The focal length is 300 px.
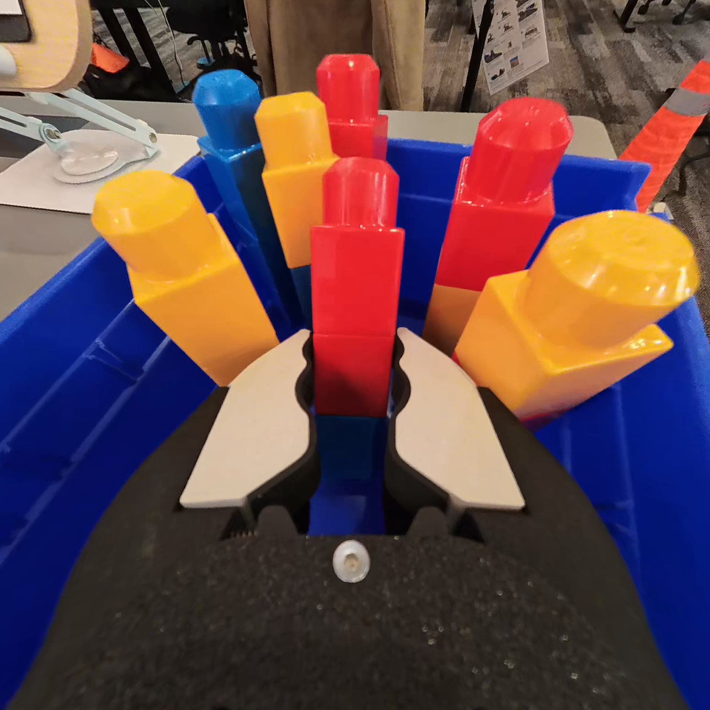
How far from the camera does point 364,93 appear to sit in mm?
123

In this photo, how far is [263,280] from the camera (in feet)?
0.653

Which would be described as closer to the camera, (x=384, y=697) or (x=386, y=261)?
(x=384, y=697)

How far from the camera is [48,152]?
386 millimetres

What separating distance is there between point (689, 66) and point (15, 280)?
3.791 metres

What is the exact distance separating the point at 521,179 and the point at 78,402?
18.8cm

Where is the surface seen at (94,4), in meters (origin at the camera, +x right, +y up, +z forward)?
(-1.408, 1.894, 1.608)

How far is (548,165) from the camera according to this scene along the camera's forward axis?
9.1cm

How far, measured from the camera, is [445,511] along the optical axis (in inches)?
2.51

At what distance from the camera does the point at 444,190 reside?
16.2 cm

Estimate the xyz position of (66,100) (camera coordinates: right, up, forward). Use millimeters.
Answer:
(-250, 221, 259)

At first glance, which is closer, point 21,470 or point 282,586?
point 282,586

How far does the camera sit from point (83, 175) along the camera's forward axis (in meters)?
0.341

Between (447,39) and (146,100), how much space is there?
259.4 centimetres

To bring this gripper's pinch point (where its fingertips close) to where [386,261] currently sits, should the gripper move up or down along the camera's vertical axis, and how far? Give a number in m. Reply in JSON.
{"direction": "up", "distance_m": 0.022}

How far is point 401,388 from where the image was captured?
0.324 ft

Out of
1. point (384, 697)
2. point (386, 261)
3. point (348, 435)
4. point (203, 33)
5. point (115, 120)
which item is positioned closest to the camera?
point (384, 697)

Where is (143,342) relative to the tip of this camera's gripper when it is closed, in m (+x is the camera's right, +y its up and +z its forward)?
(-0.104, -0.003, 0.004)

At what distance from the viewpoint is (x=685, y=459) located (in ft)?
0.245

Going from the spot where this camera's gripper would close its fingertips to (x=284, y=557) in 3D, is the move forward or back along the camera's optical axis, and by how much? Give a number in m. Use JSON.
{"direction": "back", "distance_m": 0.094}

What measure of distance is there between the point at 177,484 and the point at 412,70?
1.450 metres

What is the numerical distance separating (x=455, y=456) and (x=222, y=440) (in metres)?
0.058

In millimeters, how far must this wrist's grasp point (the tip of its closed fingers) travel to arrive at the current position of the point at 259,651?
115

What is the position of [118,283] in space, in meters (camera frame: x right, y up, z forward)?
(-0.105, 0.032, 0.132)

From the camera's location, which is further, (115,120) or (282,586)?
(115,120)

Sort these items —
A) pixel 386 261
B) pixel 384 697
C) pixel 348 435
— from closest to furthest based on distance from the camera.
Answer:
1. pixel 384 697
2. pixel 386 261
3. pixel 348 435

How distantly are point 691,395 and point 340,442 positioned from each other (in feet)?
0.373
